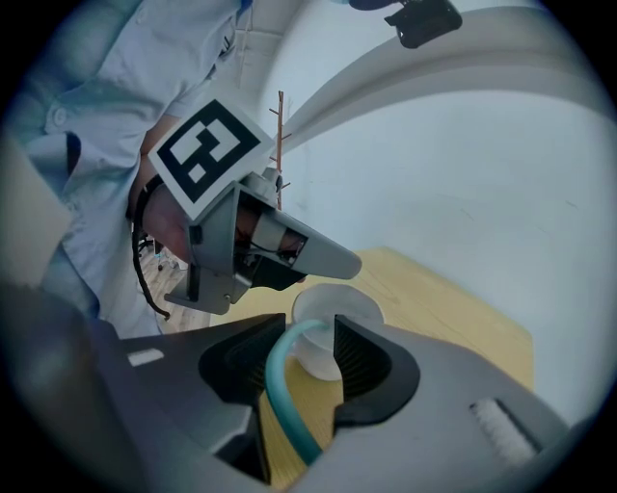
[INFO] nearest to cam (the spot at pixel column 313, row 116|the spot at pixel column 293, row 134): The spot at pixel column 313, row 116.
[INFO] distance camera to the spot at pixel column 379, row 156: 50.9 cm.
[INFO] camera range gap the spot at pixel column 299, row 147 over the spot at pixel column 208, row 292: 105.0 cm.
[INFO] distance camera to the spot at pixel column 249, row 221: 10.7 cm.
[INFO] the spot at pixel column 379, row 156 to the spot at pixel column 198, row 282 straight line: 68.1 cm.
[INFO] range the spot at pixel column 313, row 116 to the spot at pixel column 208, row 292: 122.4 cm.
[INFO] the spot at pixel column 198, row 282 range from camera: 11.1 cm.
